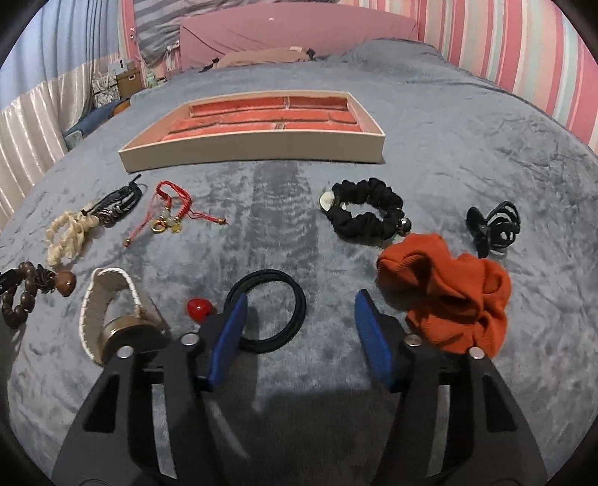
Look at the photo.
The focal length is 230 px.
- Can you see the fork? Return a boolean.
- False
- What depth would a depth sensor at the camera report for the grey plush blanket at (x=467, y=123), in centimetres? Reply in plain English.
- In camera coordinates, the grey plush blanket at (x=467, y=123) has a depth of 33.3 centimeters.
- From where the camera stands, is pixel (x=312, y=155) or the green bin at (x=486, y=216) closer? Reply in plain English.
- I can't answer that: there isn't a green bin in the photo.
